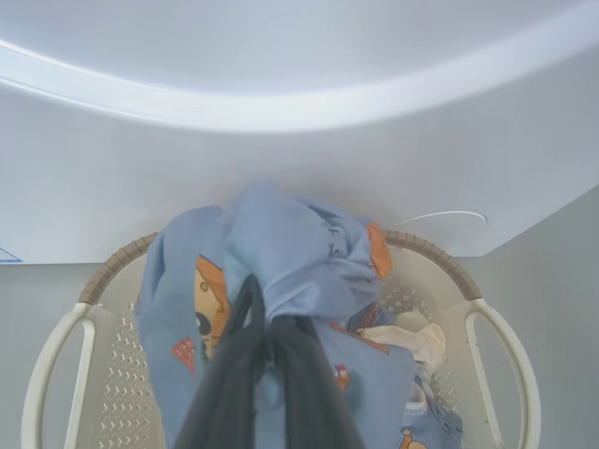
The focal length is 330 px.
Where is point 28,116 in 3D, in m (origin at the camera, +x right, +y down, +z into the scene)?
(-0.128, -0.051, 0.147)

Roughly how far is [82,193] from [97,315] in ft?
0.264

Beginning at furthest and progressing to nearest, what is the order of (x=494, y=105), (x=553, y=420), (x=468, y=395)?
(x=553, y=420) → (x=468, y=395) → (x=494, y=105)

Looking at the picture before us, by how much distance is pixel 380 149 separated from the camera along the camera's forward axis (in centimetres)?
20.0

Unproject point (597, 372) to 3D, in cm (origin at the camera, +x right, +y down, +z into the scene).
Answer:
(32.0, 15.9, 36.7)

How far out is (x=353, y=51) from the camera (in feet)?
0.508

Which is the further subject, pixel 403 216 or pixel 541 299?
pixel 541 299

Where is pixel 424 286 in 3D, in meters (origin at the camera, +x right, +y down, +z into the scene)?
(0.100, 0.050, 0.276)

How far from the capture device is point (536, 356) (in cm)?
36.7

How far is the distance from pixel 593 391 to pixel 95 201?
50.7 centimetres

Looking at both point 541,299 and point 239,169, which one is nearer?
point 239,169

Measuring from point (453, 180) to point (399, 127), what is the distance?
7.5cm

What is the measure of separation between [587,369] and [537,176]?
0.268m

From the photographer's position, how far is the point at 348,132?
186 millimetres

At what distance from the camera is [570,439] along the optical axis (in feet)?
1.091

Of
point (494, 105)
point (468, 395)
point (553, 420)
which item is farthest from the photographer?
point (553, 420)

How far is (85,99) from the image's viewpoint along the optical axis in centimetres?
15.0

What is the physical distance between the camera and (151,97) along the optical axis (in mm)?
161

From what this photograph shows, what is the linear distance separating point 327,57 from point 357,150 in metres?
0.059

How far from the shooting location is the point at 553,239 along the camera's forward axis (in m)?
0.436

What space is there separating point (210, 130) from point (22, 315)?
0.293 meters

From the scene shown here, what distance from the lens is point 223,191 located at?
22.4 centimetres
